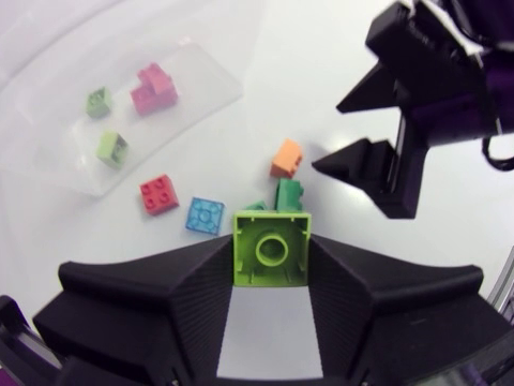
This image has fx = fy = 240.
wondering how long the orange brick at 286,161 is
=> 37mm.
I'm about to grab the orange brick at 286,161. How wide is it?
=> 25mm.
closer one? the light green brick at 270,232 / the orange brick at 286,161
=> The light green brick.
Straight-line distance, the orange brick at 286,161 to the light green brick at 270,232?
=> 141mm.
